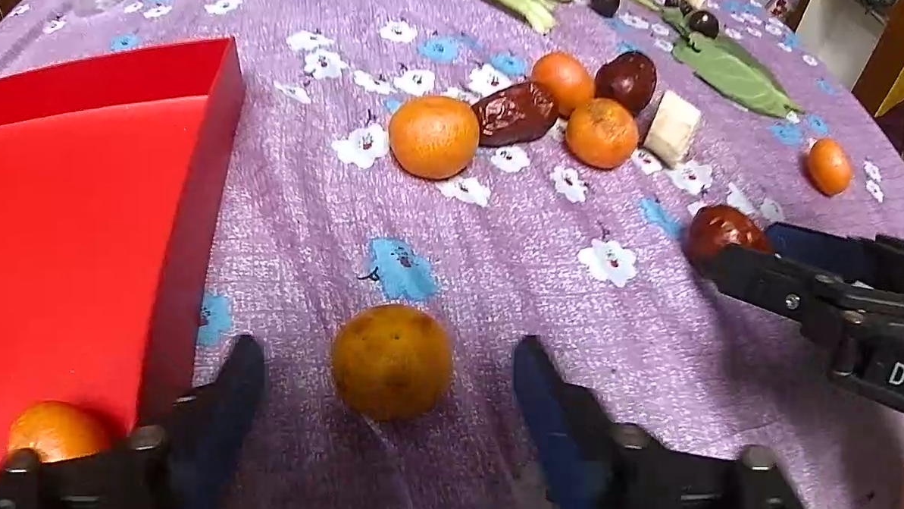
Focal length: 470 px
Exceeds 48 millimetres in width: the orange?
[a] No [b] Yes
a
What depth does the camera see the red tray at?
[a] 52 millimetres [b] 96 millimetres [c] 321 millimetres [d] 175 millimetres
d
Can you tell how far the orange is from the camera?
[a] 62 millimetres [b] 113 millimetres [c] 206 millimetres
b
